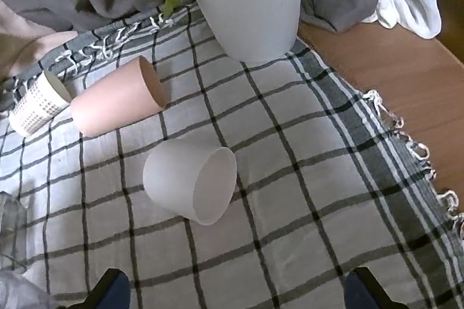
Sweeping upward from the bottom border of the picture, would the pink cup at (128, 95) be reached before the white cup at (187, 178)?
no
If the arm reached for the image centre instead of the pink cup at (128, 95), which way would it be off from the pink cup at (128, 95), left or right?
right
